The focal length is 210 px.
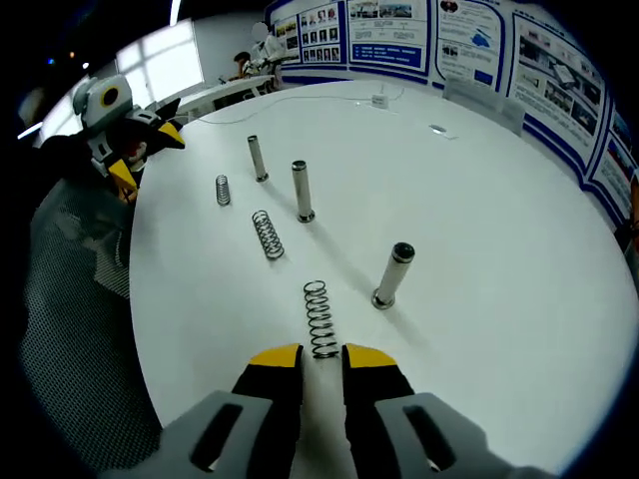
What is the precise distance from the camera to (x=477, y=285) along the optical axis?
0.468 feet

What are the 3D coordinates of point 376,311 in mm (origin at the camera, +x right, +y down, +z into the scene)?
(37, 45, 139)

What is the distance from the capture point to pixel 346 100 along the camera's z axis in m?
0.502

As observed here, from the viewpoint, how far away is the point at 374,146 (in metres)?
0.294

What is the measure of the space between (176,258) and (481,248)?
305 mm

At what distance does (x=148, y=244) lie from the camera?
0.627ft

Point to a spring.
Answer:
[320, 309]

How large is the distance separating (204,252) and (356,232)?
144mm

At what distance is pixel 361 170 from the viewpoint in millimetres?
249

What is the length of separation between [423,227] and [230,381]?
0.206 metres

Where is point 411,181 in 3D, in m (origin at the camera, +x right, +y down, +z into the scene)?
(0.108, -0.080, 0.233)

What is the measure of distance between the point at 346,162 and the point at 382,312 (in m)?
0.200

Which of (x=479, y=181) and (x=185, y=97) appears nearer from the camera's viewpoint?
(x=479, y=181)

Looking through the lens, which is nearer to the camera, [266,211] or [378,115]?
[266,211]

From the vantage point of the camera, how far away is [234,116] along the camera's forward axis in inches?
19.17

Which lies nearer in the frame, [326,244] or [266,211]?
[326,244]

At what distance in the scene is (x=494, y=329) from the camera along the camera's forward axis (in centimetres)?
11.7

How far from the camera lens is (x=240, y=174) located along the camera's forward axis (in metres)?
0.262
